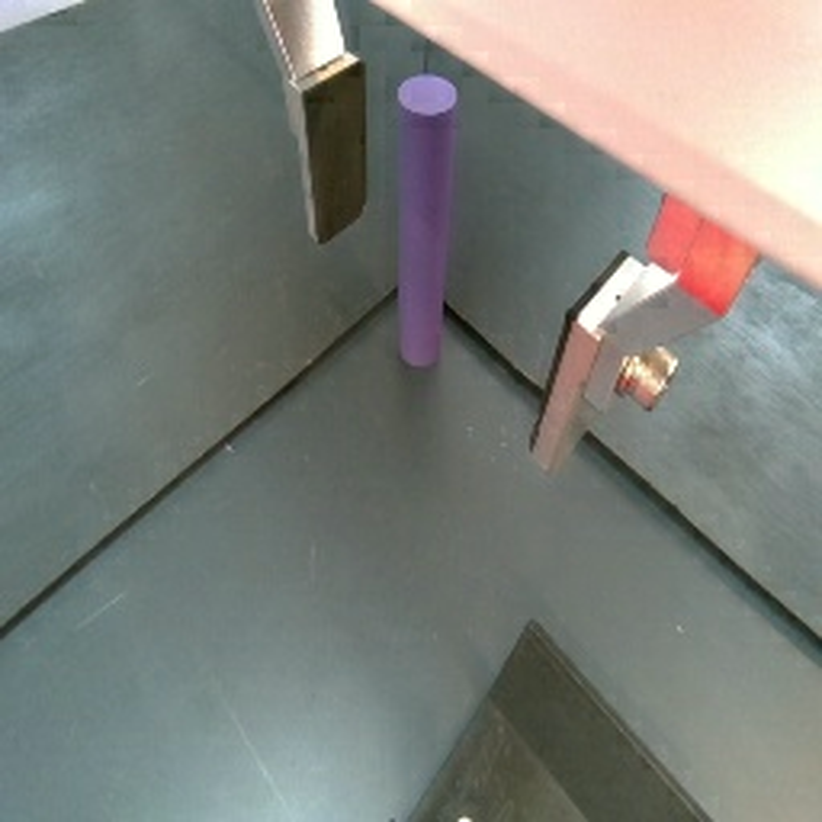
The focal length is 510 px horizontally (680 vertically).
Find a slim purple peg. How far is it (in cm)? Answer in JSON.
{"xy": [425, 219], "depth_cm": 29.8}
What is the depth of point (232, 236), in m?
0.34
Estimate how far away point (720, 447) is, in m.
0.30
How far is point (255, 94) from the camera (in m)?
0.34
